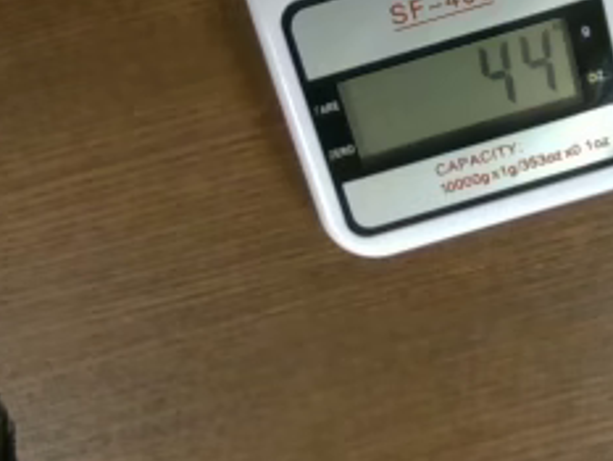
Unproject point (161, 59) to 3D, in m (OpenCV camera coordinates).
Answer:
(-0.034, -0.041, 0.209)

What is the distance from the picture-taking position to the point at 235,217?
21.7 cm

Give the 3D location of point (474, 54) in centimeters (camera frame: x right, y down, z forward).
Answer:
(3.7, -3.9, 18.3)

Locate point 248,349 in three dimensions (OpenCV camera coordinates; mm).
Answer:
(-14, 30, 226)

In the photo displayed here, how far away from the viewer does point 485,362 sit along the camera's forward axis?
221mm

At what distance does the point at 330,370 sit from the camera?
22.5cm

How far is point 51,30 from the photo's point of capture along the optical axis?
210mm

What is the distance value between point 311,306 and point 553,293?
0.203 ft

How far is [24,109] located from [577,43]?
5.19 inches

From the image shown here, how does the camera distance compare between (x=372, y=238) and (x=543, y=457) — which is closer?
(x=372, y=238)

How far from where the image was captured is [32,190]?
22.0cm

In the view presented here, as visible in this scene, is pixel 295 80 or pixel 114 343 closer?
pixel 295 80

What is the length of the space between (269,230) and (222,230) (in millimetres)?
12

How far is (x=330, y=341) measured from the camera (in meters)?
0.223

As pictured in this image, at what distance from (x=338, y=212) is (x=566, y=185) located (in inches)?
2.10

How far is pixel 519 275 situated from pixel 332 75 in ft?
0.236

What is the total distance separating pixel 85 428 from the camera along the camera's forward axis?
0.235 m

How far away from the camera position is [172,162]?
0.215m

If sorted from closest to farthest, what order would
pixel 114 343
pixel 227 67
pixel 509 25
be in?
pixel 509 25 → pixel 227 67 → pixel 114 343

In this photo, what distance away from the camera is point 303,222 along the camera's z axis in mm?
216

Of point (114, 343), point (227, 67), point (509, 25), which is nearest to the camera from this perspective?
point (509, 25)

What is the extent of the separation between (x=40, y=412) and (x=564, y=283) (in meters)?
0.138
